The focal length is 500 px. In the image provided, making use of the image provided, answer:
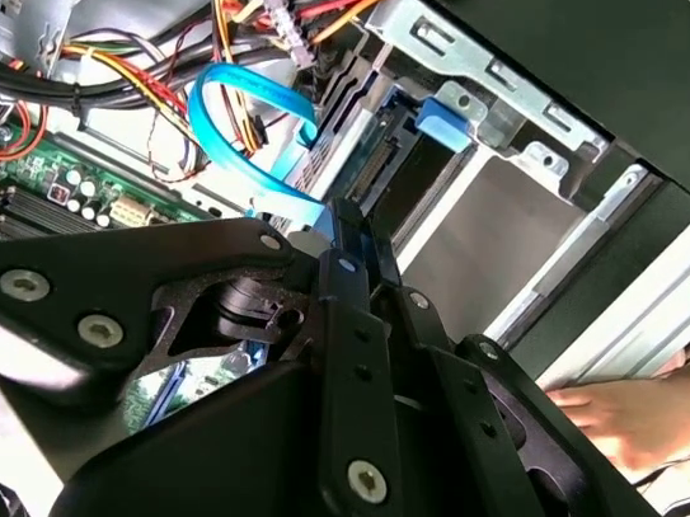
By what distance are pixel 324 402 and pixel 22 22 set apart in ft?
0.763

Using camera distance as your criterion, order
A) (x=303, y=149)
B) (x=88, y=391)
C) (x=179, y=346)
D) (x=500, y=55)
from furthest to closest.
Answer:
(x=303, y=149) > (x=500, y=55) > (x=179, y=346) > (x=88, y=391)

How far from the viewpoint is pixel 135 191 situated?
11.63 inches

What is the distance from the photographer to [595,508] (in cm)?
8.7

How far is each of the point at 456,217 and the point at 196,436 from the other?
0.800 feet

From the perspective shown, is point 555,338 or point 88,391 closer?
point 88,391

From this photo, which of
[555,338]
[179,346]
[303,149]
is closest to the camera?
[179,346]

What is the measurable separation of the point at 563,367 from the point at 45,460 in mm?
424

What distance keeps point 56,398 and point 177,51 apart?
7.78 inches

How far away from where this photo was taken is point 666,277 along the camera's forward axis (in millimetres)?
389

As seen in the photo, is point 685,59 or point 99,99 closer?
point 685,59

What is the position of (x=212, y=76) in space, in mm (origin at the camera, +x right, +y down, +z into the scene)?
(-45, -62, 169)

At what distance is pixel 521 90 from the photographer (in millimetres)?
144

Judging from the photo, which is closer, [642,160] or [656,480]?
[642,160]

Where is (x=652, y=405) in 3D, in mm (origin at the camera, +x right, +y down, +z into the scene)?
(233, 112, 387)

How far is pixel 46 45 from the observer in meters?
0.219

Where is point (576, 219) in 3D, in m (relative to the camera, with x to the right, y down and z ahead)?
(0.076, -0.013, 0.170)

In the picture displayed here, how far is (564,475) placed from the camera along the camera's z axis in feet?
0.318

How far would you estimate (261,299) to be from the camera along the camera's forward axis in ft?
0.360

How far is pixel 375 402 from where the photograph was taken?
7.9 cm

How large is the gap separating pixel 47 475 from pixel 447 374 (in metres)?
0.067

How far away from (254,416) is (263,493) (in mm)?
13

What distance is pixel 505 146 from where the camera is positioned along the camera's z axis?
0.167 meters
